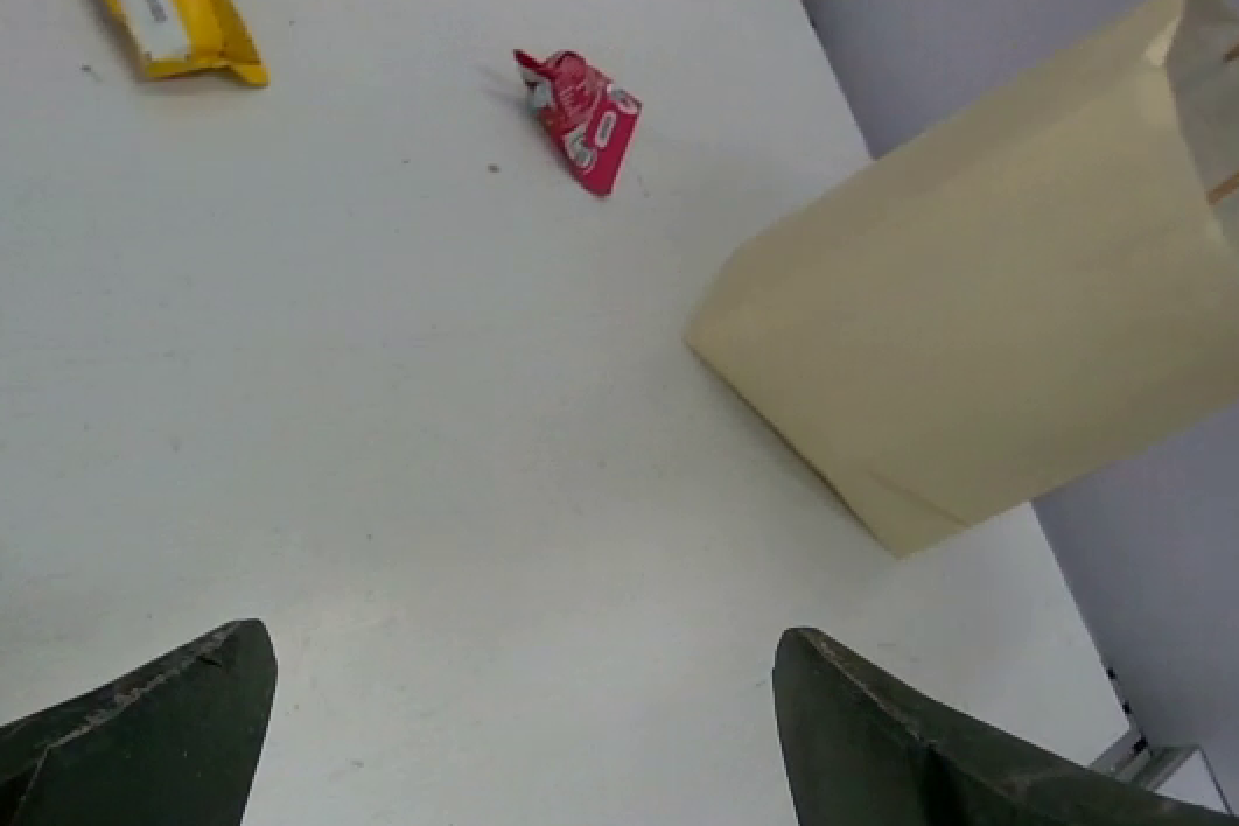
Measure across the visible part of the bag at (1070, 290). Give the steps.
Physical size ≈ 18.1 cm
Edge pixels: (963, 109), (1158, 439)
Size in pixels = √((1158 − 963)² + (439 − 109)²) = 383 px
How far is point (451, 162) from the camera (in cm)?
50.2
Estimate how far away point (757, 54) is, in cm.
70.1
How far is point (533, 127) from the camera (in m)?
0.544
